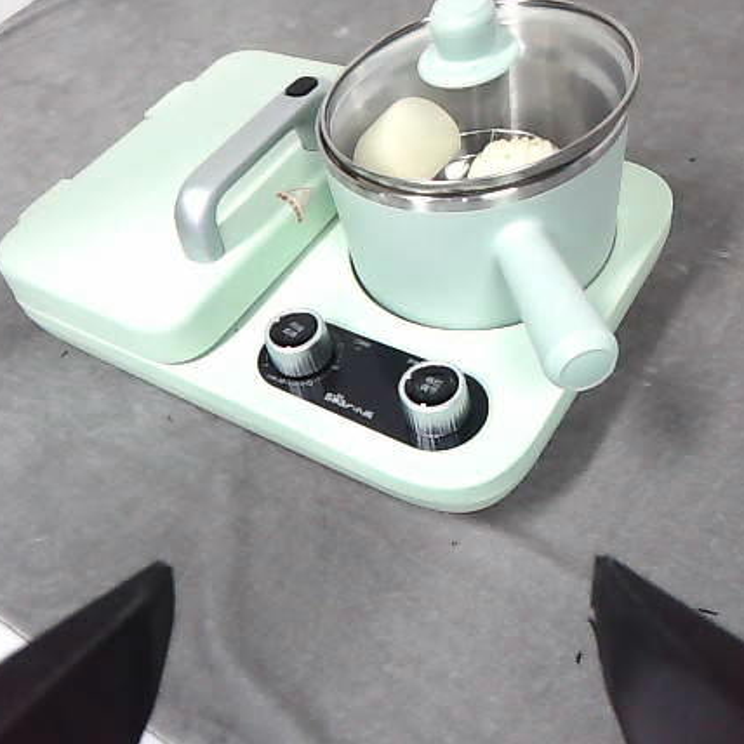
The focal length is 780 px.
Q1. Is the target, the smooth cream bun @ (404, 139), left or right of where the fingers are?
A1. My answer: right.

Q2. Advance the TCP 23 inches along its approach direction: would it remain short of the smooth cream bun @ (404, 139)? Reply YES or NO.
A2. NO

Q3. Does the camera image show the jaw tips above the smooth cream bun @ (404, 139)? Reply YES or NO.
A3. NO.

